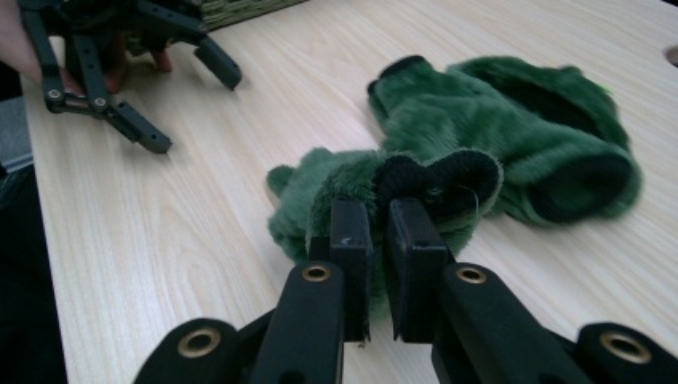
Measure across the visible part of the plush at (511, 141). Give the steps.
Physical span ≈ 14.6 cm
Edge pixels: (386, 139), (628, 143)
Apparent span = √((628 - 386)² + (143 - 139)²) = 242 px
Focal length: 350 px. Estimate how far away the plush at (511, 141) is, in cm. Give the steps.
Depth = focal length · physical span / apparent span = 350 · 14.6 / 242 = 21.1 cm
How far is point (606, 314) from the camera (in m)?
0.18
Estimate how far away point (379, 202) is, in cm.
10.3
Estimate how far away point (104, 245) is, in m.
0.21
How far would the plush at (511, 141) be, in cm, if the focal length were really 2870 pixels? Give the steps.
Depth = focal length · physical span / apparent span = 2870 · 14.6 / 242 = 173.1 cm
